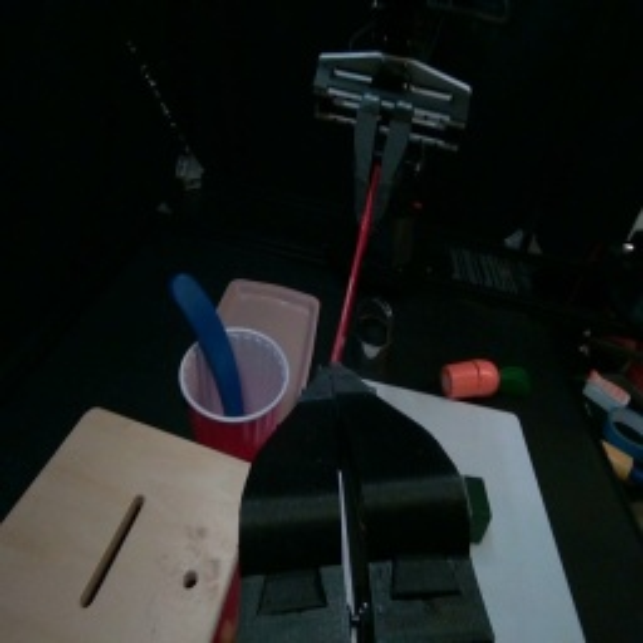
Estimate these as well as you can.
**How far does the point at [480, 64] lie from the point of view of this shot in centimeters? Tell me briefly.**
Somewhere near 64.2 centimeters.

**Give me the depth of the point at [573, 111]. Report lengths in centimeters. Tell me briefly.**
About 64.0 centimeters from the camera.

**Distance of the point at [470, 583] from the lens in centimeters? Tell me briefly.**
About 6.7 centimeters.

**In three-dimensional space, how far apart are the point at [480, 64] and the point at [141, 300] in centimeters? Tell me briefly.**
roughly 61.7 centimeters

**what is distance of the point at [591, 443] to the camera
Report lengths in centimeters. Tell me briefly.**
50.0 centimeters.

**From the camera's point of view, which is nearer: the point at [578, 478] or the point at [141, 300]? Tell me briefly.**
I'd say the point at [578, 478].

